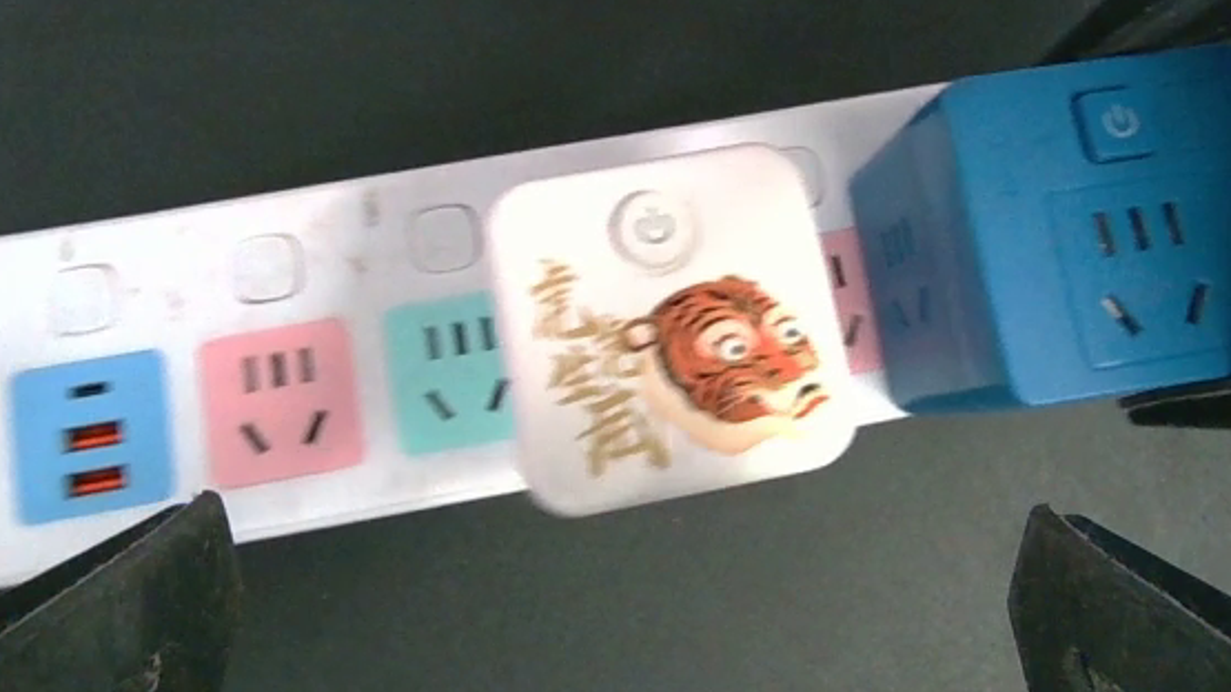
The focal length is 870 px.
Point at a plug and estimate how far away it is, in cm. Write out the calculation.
Pixel: (1079, 231)
Endpoints: (1055, 66), (1110, 392)
Size in pixels = √((1110 - 1055)² + (392 - 66)²) = 331 px
Physical size ≈ 5.8 cm
Depth = focal length × physical size / size in pixels = 870 × 5.8 / 331 = 15.2 cm
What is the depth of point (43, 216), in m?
0.230
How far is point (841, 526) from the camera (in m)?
0.224
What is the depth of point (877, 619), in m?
0.220
